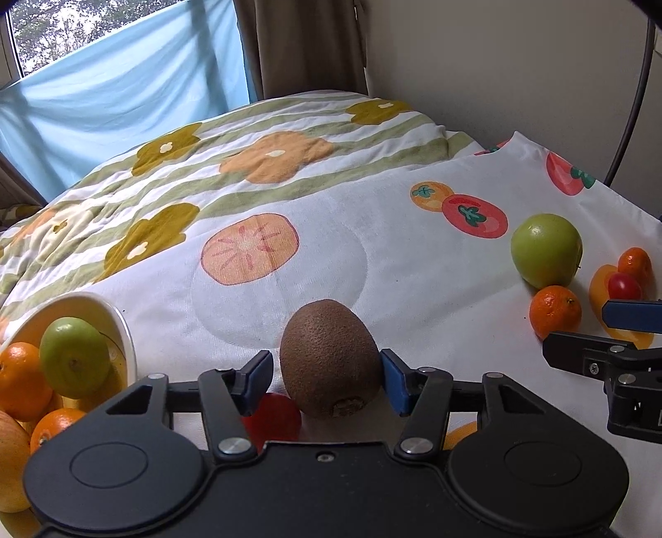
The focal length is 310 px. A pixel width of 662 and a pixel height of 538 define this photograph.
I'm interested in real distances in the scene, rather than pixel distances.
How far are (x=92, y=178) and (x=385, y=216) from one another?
1135 millimetres

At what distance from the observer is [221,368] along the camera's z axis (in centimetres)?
17.5

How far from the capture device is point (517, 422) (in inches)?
2.49

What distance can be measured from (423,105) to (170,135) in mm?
946

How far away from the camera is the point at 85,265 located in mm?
567

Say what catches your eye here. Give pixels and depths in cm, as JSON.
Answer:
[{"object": "red cherry tomato", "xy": [273, 416], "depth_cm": 13.0}, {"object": "green apple", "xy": [75, 362], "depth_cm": 13.5}, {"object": "white fruit-print cloth", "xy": [414, 265], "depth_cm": 21.2}, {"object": "cream bowl", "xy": [120, 331], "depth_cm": 15.4}, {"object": "striped floral quilt", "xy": [257, 157], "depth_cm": 72.6}, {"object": "brown kiwi", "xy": [329, 358], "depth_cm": 12.8}]

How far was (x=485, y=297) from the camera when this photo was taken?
0.617 feet

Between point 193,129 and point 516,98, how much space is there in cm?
103.7

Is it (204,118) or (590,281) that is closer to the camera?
(590,281)

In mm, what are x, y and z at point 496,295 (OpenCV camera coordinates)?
(116, 5, 188)

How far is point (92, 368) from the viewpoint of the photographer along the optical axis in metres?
0.14

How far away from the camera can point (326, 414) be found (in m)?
0.13

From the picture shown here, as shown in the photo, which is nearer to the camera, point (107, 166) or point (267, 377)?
point (267, 377)

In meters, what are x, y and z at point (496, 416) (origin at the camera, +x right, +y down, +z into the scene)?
(0.045, 0.034, 0.068)

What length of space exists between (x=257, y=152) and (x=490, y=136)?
704 millimetres

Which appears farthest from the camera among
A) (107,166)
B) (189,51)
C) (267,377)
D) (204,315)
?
(189,51)

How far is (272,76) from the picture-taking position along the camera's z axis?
1.10 meters

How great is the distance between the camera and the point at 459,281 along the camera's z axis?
0.20 metres
